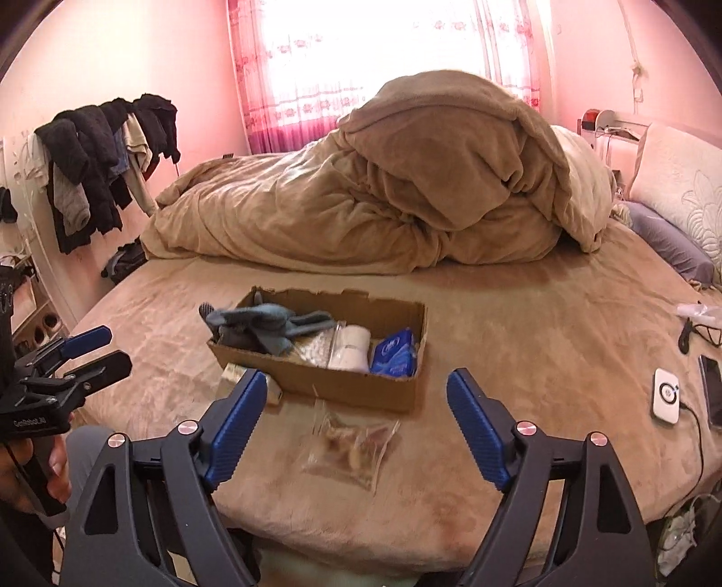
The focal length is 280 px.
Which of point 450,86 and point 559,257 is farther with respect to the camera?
point 559,257

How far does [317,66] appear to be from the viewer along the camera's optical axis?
6.761ft

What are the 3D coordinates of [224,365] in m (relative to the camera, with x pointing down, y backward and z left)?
(0.091, -0.329, 0.173)

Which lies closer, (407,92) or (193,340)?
(407,92)

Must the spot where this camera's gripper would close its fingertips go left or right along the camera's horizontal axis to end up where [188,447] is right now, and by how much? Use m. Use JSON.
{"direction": "left", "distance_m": 0.052}

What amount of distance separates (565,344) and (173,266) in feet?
3.11

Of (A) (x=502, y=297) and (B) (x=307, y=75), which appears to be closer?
(A) (x=502, y=297)

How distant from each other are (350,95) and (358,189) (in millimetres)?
2437

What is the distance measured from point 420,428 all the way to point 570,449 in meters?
0.23

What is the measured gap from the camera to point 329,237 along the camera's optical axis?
20.62 inches

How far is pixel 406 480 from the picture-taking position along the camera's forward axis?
22.6 cm

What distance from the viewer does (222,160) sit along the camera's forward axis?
87.0 centimetres

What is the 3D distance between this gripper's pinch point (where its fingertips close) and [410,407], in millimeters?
179

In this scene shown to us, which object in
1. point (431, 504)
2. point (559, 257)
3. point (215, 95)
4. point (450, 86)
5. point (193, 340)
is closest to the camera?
point (431, 504)

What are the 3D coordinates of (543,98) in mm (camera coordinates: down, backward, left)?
(-1981, -1767, -1869)

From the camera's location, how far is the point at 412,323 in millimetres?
359

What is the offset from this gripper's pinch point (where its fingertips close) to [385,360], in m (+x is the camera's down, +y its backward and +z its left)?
(0.035, -0.179, -0.031)

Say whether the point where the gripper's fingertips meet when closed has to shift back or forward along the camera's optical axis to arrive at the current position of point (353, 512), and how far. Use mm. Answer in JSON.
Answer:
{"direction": "forward", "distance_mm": 79}

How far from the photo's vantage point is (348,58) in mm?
1972

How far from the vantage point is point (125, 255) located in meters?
1.33

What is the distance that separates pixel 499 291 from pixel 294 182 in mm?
457

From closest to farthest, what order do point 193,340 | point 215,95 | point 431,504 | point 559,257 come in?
point 431,504, point 193,340, point 559,257, point 215,95

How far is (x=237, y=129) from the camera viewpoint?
2.50 m

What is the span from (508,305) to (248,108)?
3.25 m

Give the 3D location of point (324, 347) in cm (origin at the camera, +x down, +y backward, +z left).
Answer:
(6.1, -32.8, 3.8)

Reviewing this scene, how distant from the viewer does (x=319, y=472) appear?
0.24 m

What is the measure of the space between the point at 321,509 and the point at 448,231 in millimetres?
490
